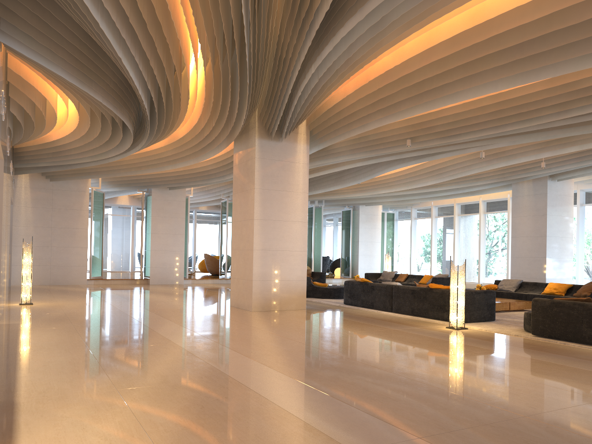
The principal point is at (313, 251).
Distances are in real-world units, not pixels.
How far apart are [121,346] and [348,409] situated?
3.55 meters

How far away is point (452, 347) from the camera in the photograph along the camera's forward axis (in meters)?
6.64

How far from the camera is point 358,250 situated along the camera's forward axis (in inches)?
917

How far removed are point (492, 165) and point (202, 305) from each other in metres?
8.11

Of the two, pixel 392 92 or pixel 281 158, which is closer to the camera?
pixel 392 92

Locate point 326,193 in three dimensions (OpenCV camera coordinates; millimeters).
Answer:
(525, -2323, 20456)

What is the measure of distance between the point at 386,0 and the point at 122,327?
5814mm

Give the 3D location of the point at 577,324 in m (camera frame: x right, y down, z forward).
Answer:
(3.61, 0.99, 7.02)

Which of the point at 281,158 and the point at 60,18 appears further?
the point at 281,158

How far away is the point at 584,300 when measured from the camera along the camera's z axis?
23.3ft

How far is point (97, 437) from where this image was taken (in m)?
3.13

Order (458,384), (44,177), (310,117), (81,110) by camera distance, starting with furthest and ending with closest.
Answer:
(44,177)
(81,110)
(310,117)
(458,384)

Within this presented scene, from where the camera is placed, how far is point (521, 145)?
1172 centimetres

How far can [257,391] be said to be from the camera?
14.1 feet

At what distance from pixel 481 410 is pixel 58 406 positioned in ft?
10.3

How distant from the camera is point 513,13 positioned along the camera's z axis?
19.5 ft

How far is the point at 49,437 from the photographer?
10.2 feet

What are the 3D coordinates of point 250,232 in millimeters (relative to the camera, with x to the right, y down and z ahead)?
(-1298, -400, 10538)

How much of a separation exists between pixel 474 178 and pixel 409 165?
3846 mm

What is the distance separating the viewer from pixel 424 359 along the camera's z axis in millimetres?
5765

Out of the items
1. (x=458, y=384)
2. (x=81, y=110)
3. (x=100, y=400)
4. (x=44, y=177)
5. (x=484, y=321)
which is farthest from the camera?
(x=44, y=177)

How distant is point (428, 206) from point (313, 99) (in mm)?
15169
